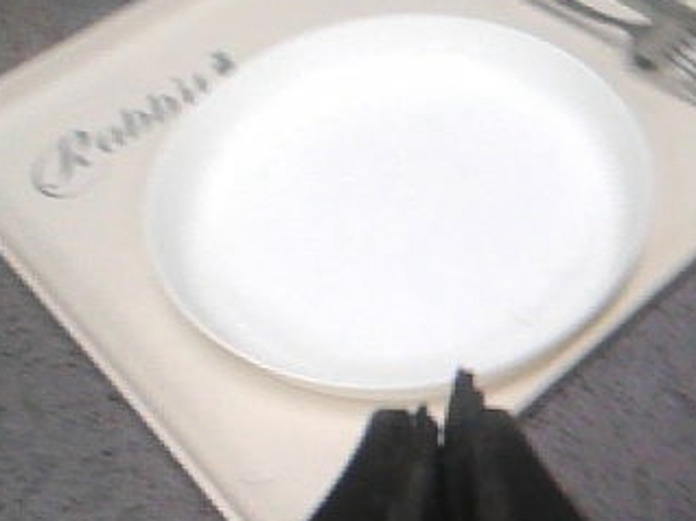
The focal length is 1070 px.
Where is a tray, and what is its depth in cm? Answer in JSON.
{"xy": [42, 152], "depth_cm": 44.6}
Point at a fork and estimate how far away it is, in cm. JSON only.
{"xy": [666, 49], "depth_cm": 45.3}
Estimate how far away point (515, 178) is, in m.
0.411
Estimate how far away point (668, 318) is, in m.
0.367
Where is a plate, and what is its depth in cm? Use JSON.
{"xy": [403, 202], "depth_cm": 40.8}
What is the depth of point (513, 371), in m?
0.348
